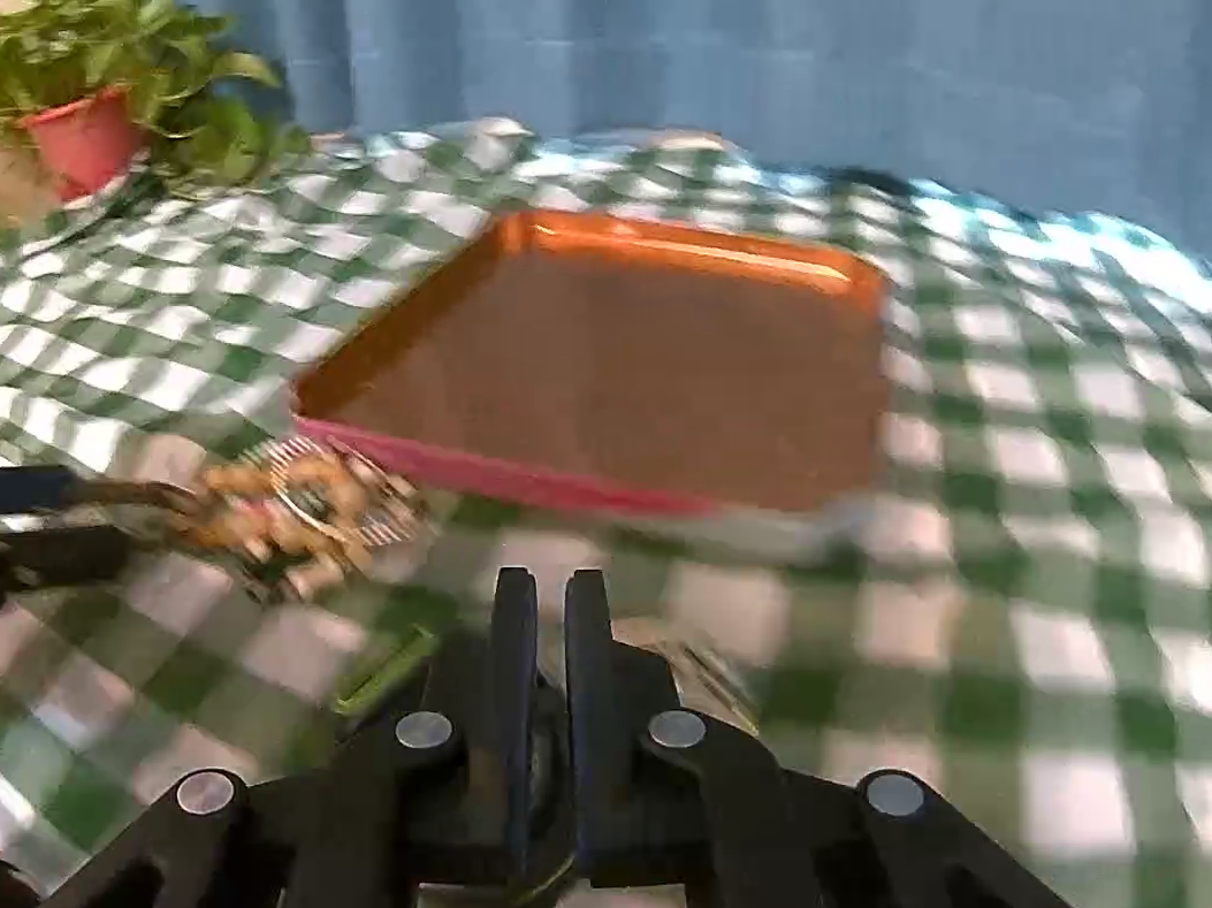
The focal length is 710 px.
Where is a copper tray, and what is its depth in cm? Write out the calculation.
Pixel: (585, 359)
Endpoints: (344, 343), (883, 383)
Size in the image = √((883 − 344)² + (383 − 343)²) = 540 px
Real size ≈ 26.4 cm
Distance = focal length × real size / size in the image = 710 × 26.4 / 540 = 34.7 cm
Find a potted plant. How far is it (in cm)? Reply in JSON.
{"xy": [98, 68], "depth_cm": 48.4}
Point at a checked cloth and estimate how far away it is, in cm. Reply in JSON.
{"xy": [1146, 593], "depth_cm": 18.1}
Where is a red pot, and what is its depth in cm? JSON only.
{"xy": [85, 142], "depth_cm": 58.3}
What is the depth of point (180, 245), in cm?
51.4
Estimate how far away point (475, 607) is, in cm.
21.7
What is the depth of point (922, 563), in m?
0.21
